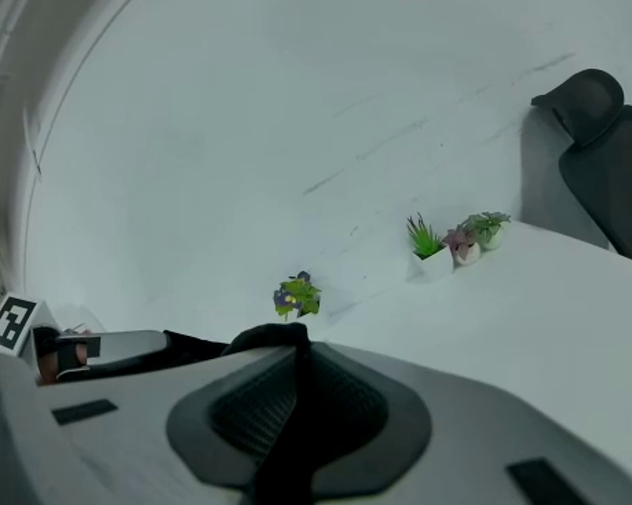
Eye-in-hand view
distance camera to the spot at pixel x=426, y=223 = 0.458 m
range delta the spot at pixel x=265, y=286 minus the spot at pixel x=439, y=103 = 0.190 m
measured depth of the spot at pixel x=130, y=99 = 0.428 m
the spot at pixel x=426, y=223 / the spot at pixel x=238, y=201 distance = 0.462 m
